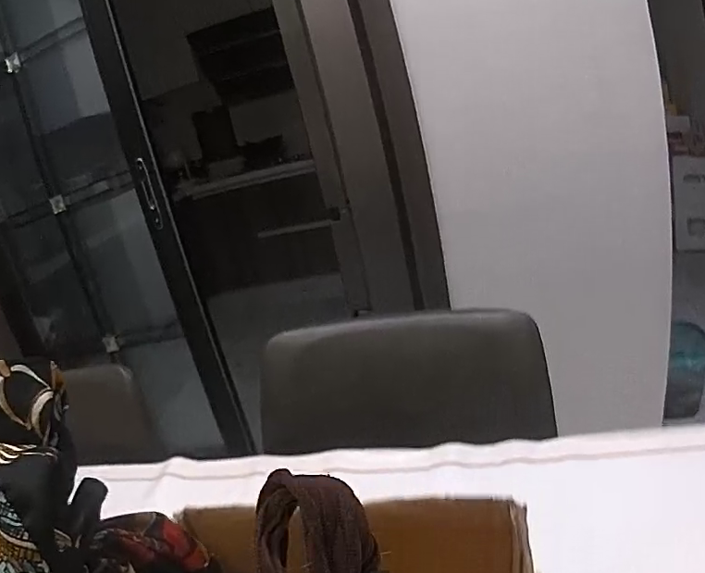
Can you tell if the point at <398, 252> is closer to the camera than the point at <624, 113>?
No.

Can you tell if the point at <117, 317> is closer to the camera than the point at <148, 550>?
No.

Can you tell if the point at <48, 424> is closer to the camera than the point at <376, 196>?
Yes.

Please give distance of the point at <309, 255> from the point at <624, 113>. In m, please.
Approx. 2.53m.

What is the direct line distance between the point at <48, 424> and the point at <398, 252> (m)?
Approx. 1.45m.

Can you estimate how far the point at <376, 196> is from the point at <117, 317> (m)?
Approx. 0.91m.

